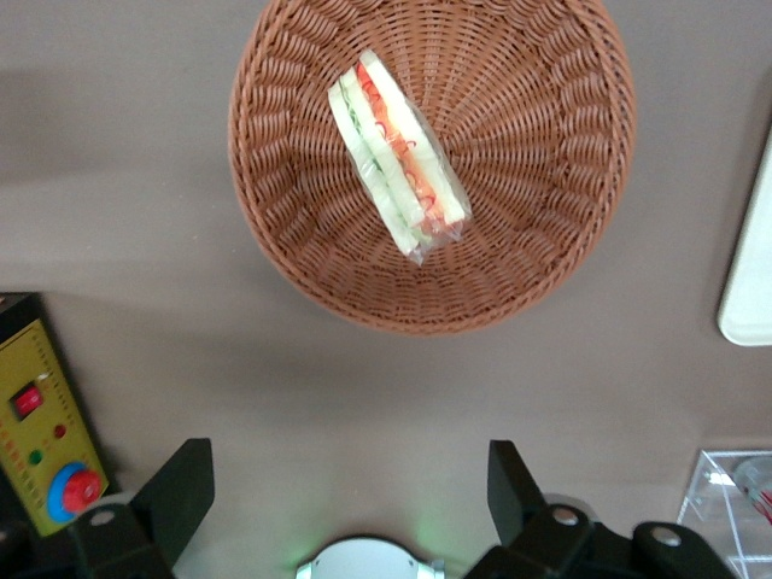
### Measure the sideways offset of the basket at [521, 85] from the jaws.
right: 4.5 inches

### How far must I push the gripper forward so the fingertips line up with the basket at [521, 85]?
8.7 inches

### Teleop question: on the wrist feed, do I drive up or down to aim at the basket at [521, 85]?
up

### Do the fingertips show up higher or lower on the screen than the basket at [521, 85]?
lower

